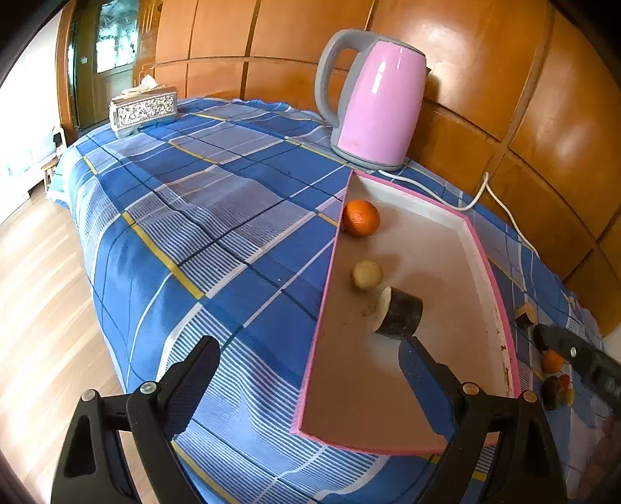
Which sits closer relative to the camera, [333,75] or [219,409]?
[219,409]

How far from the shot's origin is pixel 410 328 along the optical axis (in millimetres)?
156

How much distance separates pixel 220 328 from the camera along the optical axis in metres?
0.155

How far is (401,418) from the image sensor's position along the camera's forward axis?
0.132 m

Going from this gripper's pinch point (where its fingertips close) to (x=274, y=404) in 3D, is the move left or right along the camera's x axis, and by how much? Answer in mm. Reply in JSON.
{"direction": "left", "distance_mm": 22}

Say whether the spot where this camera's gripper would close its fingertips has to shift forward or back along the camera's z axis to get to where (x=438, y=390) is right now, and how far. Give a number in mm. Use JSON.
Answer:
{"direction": "back", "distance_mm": 62}

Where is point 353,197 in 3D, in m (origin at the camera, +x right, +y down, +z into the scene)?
(0.057, -0.092, 0.289)

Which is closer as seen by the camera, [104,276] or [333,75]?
[104,276]

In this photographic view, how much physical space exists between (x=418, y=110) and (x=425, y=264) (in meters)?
0.287

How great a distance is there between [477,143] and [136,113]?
0.769 m

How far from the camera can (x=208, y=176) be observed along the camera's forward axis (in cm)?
28.1

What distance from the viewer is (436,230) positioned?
0.292 m

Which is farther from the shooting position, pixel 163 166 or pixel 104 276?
pixel 163 166

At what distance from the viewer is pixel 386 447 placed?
117 millimetres

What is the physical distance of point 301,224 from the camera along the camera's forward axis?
9.59 inches

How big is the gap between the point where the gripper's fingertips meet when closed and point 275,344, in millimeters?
37

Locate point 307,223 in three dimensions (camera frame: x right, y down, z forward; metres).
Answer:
(-0.001, -0.049, 0.247)

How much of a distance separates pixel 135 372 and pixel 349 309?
7.63 inches

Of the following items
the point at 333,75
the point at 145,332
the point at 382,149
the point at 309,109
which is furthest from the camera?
the point at 309,109

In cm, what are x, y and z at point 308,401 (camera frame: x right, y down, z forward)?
(0.0, 8.2, 13.3)

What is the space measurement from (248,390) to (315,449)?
5.9cm

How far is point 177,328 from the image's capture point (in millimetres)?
154

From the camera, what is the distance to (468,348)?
0.586 feet

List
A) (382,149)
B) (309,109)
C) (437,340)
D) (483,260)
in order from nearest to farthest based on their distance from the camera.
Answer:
(437,340)
(483,260)
(382,149)
(309,109)

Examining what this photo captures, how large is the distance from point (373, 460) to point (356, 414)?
39 mm

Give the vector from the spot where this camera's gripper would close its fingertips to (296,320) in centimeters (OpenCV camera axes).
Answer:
(-0.9, 0.2, 4.0)

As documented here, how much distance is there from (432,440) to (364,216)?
0.671 feet
